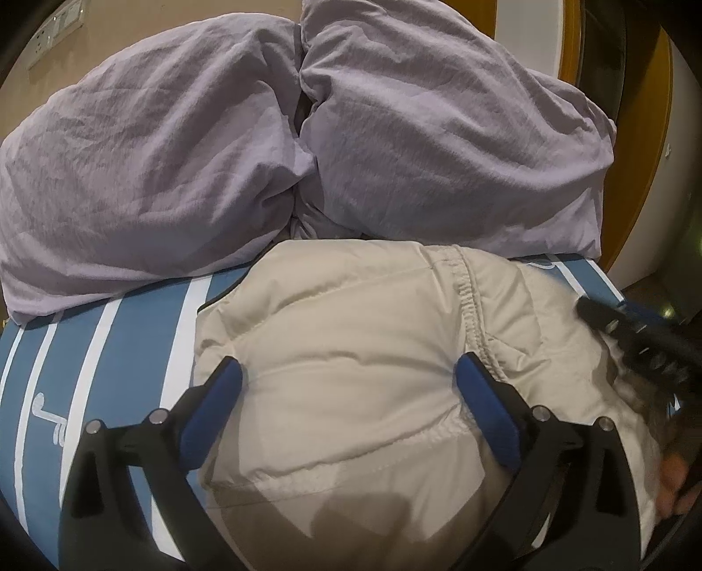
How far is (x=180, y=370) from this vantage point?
7.88 inches

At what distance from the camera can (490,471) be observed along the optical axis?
7.3 centimetres

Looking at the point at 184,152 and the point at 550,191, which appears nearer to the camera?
the point at 184,152

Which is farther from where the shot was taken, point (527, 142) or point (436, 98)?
point (527, 142)

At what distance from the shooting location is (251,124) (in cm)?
23.3

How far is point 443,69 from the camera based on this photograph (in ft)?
0.65

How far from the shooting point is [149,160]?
19.1cm

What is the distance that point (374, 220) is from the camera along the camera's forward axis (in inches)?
11.34

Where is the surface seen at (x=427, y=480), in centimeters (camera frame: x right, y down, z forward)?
(2.9, 7.2, 7.8)

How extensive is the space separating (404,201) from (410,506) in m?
0.26

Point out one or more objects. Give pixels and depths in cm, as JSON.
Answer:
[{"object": "beige quilted puffer jacket", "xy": [351, 351], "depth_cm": 10.2}]

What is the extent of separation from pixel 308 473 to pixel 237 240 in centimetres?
26.0

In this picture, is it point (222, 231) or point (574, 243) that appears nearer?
point (222, 231)

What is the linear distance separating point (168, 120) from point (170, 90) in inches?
1.34

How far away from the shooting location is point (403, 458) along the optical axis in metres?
0.08

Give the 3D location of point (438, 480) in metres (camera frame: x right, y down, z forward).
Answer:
(0.033, 0.072, 0.078)

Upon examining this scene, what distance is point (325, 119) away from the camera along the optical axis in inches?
9.15

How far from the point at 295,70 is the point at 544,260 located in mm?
442
